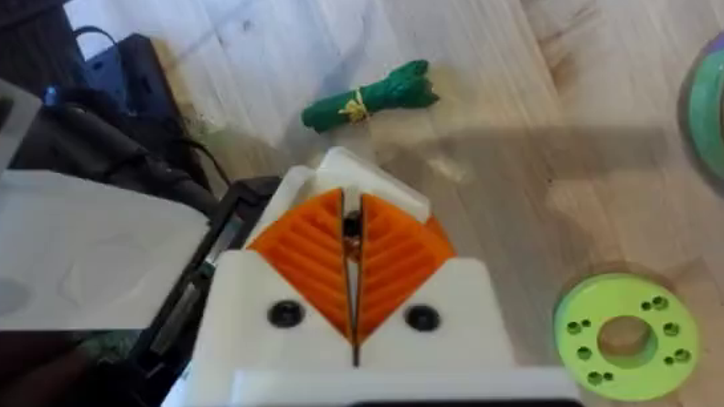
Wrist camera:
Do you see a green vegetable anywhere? Yes
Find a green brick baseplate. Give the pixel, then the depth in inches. Not in this picture
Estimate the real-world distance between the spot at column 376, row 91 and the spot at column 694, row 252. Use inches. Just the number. 9.7
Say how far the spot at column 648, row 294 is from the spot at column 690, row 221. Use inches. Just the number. 2.3
